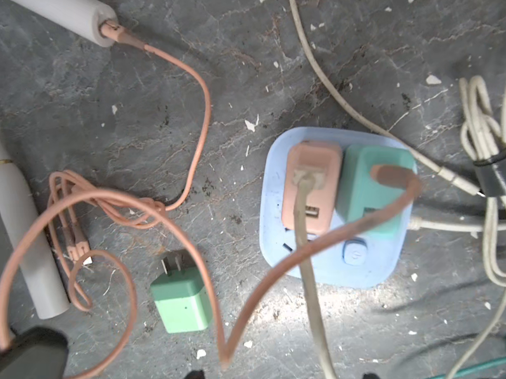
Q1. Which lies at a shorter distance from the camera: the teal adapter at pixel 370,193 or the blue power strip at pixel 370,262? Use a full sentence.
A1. Comparing the teal adapter at pixel 370,193 and the blue power strip at pixel 370,262, the smaller distance from the camera belongs to the teal adapter.

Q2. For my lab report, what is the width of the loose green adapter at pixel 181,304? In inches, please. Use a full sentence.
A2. The physical width of the loose green adapter at pixel 181,304 comes out to 1.7 in.

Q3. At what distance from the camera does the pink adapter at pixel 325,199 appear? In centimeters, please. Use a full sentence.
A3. In this image, the depth of the pink adapter at pixel 325,199 is roughly 13.5 cm.

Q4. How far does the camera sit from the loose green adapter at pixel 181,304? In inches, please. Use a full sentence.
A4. The range from the camera to the loose green adapter at pixel 181,304 is 8.9 in.

